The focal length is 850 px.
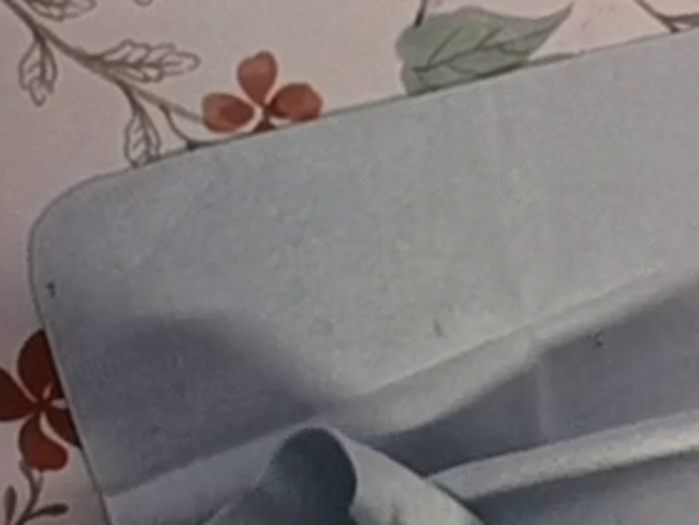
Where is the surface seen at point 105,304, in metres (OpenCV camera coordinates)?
(-0.030, 0.006, 0.104)

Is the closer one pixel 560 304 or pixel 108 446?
pixel 108 446

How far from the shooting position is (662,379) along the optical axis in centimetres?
14.7

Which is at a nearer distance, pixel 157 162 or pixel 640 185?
pixel 157 162

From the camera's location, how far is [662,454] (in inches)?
4.64

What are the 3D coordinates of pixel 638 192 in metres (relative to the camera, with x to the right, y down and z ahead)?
(0.049, -0.011, 0.137)

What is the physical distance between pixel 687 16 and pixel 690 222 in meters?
0.037

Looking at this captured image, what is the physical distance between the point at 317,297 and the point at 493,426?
3.8 centimetres

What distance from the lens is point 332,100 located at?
111mm

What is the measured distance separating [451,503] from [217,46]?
6.8 centimetres

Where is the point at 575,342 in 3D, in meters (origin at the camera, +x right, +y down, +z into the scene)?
(0.037, 0.014, 0.136)

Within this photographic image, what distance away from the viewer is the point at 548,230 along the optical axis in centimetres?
13.1

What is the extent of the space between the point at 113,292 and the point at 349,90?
4.1 cm

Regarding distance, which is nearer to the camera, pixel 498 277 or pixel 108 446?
pixel 108 446

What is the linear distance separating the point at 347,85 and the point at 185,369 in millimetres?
43

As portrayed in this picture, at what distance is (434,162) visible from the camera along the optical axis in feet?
0.392

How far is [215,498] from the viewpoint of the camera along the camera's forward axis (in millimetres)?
115

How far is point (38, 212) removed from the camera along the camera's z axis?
0.321 feet

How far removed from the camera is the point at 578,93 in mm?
128

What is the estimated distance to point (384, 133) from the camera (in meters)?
0.115

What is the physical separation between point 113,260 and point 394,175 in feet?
0.132
